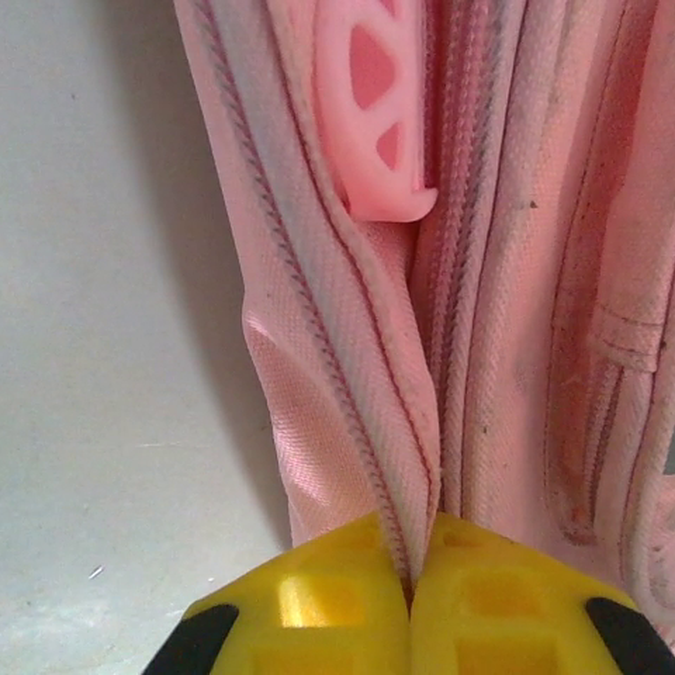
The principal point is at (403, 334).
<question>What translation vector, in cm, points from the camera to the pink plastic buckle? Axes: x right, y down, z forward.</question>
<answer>(-0.5, -4.1, 7.8)</answer>
